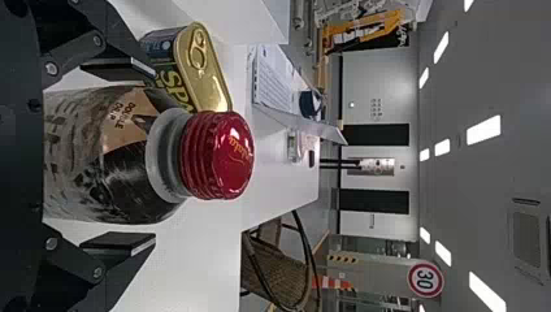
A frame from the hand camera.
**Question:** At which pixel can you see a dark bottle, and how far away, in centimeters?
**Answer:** (124,156), 11 cm

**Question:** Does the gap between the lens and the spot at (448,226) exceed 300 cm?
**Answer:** Yes

